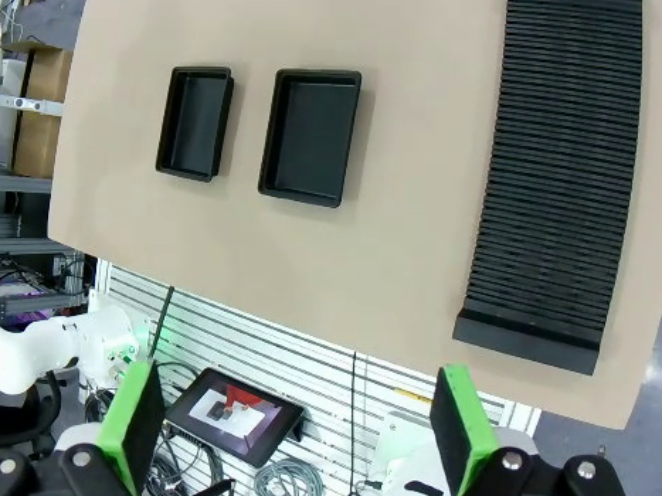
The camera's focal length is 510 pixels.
**Question:** Next, the distance between the point at column 30, row 16 and the point at column 50, row 223. (Unit: mm)
**Answer:** 2478

**Question:** Give me the range from the camera to the point at column 46, row 27. (Unit: mm)
**Answer:** 2535

**Question:** How far is the point at column 46, row 27 to the point at column 88, row 377, in mm?
**Answer:** 2491

**Question:** How much more distant than the point at column 322, row 26 is the point at column 30, row 16, in mm?
**Answer:** 1913

**Question:** distance from camera to the point at column 288, row 237, in mm?
**Answer:** 758

**Question:** Which of these two is further from the camera: the point at column 606, row 126, the point at column 50, row 223?
**Answer:** point at column 50, row 223

**Question:** How far away does the point at column 88, row 377 sit from the point where this was shot, in mm?
**Answer:** 1069

